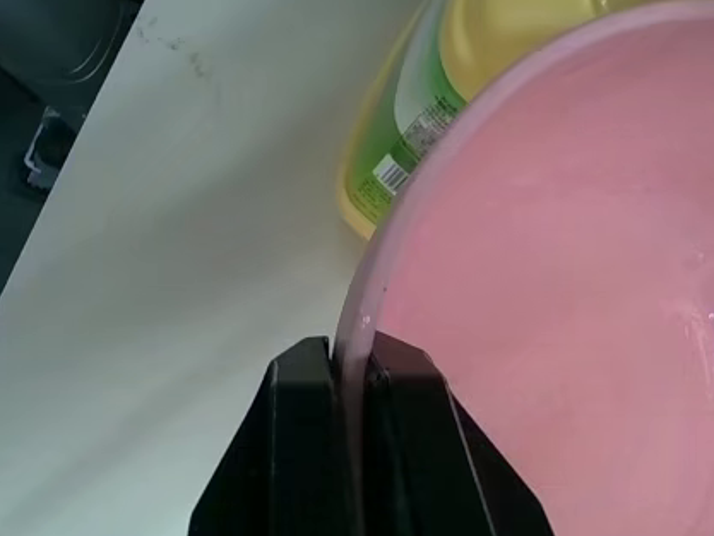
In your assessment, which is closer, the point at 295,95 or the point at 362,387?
the point at 362,387

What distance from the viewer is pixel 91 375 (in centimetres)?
26.3

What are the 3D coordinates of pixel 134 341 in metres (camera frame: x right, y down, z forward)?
(-0.091, 0.030, 0.270)

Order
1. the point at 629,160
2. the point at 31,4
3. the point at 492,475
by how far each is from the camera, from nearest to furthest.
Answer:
the point at 492,475, the point at 629,160, the point at 31,4

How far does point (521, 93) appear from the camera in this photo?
94 millimetres

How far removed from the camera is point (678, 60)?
0.111 m

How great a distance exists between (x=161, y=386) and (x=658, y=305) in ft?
0.630

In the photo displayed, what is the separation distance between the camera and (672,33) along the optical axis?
10.3cm

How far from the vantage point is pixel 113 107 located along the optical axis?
0.285 meters

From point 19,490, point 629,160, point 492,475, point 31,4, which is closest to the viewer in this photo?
point 492,475

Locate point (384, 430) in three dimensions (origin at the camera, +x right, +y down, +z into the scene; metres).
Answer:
(0.003, 0.017, 0.072)

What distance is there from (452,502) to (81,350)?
233mm

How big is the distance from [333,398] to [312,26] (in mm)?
278

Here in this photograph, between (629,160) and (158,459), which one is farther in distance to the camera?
(158,459)

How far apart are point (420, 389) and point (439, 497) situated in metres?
0.014

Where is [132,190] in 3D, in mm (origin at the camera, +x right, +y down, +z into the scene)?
(-94, -32, 281)

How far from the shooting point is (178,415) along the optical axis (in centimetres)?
26.9

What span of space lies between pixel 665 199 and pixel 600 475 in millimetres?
59

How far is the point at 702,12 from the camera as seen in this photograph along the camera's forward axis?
0.099 meters

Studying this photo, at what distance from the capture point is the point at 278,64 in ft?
1.021

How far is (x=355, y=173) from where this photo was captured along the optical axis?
0.274m

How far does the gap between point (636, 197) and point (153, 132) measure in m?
0.212
